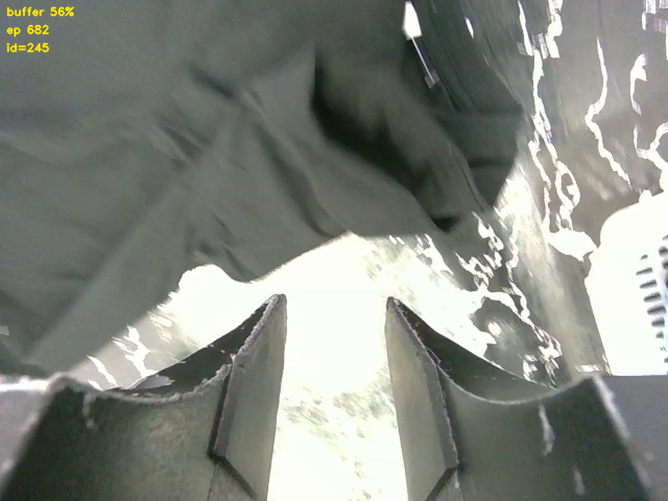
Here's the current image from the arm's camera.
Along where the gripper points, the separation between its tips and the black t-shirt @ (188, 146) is 17.4 cm.
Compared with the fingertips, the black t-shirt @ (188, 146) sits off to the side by 10.8 cm left.
